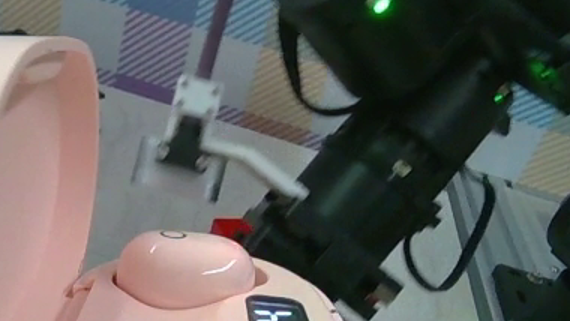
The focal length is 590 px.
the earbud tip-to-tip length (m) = 0.021
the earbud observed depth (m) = 0.085
